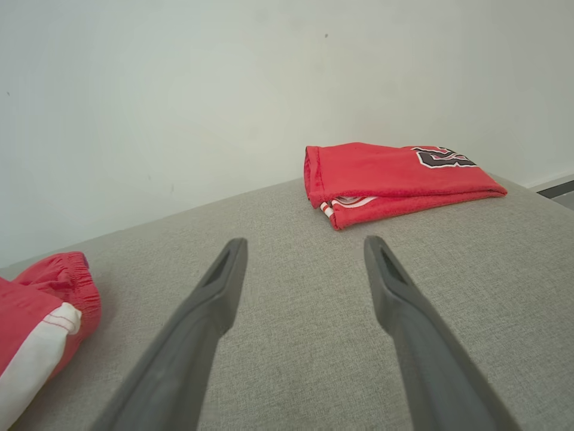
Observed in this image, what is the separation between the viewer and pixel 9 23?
513mm

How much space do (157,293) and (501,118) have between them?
0.81 meters

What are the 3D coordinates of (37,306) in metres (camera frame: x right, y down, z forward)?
(-0.181, 0.066, 0.218)

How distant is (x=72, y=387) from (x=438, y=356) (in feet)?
0.90

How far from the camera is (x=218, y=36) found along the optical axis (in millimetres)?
553

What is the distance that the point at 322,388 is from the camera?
6.93 inches

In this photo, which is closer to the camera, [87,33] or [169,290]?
[169,290]

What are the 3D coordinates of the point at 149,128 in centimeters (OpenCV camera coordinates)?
(-26.4, -16.7, 60.0)

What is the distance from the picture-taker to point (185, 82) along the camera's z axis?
0.57 m

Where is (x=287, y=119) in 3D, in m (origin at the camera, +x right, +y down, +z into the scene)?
(0.003, -0.197, 0.619)

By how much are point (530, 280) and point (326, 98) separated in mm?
512

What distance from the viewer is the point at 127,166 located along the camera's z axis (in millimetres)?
623

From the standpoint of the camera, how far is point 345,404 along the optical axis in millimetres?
164

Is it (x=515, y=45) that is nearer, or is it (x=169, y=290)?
(x=169, y=290)

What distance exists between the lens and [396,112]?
634mm

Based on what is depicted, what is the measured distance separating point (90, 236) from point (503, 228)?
75.9 cm

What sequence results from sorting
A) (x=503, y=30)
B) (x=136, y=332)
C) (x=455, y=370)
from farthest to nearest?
1. (x=503, y=30)
2. (x=136, y=332)
3. (x=455, y=370)

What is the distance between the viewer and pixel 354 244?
28.3 centimetres

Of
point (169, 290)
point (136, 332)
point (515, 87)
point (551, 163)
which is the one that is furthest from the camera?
point (551, 163)

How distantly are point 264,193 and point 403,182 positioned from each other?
0.22 meters

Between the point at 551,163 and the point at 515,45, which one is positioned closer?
the point at 515,45

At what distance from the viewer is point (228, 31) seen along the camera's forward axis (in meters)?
0.55

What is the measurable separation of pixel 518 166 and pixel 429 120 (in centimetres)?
31.7
